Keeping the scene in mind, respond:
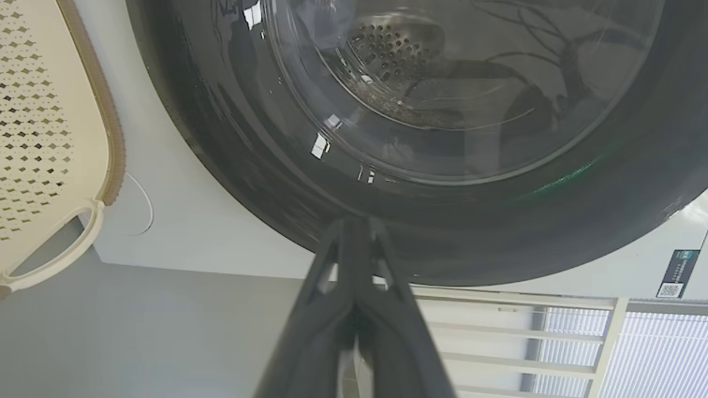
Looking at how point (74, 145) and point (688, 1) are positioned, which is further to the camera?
point (74, 145)

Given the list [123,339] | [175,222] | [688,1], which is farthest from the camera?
[123,339]

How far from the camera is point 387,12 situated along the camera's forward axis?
0.344 metres

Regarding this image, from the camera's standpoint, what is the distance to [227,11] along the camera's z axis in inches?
12.96

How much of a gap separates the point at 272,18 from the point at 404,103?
12.8cm

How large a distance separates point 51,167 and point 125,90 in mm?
103

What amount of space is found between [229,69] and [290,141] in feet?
0.254

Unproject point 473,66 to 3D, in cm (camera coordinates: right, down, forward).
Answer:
(9.6, -10.7, 35.6)

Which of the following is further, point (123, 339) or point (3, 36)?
point (123, 339)

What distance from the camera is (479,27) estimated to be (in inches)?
13.30

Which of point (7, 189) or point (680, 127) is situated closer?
point (680, 127)

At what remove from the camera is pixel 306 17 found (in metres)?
0.354

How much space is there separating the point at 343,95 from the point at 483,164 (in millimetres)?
134

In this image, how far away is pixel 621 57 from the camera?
0.316 m

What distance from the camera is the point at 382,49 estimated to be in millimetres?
362

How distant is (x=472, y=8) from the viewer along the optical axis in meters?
0.331

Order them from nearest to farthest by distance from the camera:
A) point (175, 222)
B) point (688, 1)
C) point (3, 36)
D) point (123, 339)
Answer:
point (688, 1), point (3, 36), point (175, 222), point (123, 339)

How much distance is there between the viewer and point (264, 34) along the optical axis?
35.0 cm

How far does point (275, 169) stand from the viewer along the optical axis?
39.2cm

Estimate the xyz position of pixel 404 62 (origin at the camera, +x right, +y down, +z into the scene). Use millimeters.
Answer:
(42, -114, 371)

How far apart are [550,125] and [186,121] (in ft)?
0.970

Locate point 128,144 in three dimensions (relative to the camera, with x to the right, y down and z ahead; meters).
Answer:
(-0.228, -0.055, 0.462)

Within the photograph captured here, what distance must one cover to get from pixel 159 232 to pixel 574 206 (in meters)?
0.432
